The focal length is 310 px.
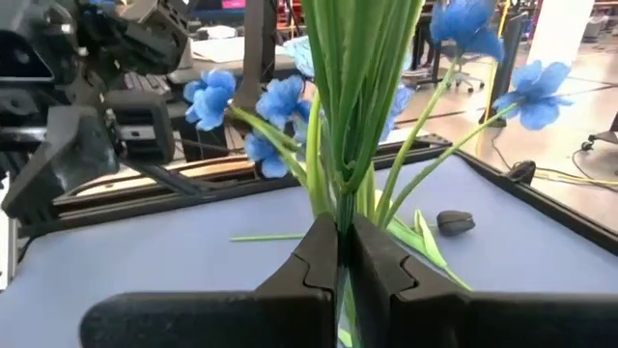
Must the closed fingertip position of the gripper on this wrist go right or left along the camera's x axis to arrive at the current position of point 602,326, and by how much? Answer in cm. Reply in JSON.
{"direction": "right", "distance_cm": 2.1}

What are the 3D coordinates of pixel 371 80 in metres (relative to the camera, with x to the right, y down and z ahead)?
(0.016, -0.027, 0.089)

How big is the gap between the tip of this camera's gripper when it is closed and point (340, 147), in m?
0.03

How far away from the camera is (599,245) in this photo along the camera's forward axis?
0.40 metres

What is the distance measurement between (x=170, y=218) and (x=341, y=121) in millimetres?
481

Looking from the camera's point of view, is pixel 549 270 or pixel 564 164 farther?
pixel 564 164

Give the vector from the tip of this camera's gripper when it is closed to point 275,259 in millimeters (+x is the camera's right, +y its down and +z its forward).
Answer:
(-61, 92, 299)

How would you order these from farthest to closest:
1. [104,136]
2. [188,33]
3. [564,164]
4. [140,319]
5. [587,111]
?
[587,111] > [564,164] > [188,33] > [104,136] > [140,319]

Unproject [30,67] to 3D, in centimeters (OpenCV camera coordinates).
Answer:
(-19.9, -7.5, 21.6)

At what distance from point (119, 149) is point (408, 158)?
20.56 inches

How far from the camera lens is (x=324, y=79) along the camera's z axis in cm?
9.2

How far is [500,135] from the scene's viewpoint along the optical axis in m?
3.07

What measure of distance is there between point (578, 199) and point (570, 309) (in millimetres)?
2701

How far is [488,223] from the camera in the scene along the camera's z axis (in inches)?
17.87

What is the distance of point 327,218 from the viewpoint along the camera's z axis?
9.8 cm

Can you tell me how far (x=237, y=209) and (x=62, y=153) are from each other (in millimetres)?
329

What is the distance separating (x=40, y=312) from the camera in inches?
13.56

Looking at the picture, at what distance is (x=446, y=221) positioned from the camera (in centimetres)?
43.1

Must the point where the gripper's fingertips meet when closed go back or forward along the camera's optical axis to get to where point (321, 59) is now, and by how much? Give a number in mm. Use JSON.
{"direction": "back", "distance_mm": 20}

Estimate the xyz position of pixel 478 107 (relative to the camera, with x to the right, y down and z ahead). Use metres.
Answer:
(1.988, -0.814, 3.760)

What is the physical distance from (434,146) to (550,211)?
255 millimetres

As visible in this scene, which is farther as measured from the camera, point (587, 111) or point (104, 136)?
point (587, 111)

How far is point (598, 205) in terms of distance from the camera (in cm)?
201.7

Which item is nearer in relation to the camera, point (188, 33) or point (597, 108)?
point (188, 33)

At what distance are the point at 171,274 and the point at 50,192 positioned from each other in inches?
9.06

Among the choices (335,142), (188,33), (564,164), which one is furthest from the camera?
(564,164)

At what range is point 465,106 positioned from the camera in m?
3.81
